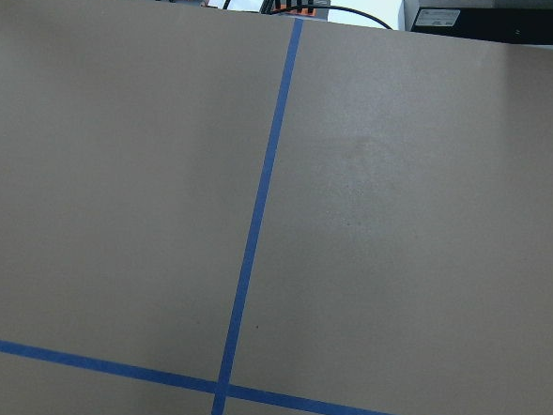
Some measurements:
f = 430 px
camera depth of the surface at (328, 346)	15.5 in
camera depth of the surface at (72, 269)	16.6 in
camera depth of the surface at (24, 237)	17.0 in
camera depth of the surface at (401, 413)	14.8 in
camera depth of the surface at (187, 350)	15.6 in
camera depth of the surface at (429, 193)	16.9 in
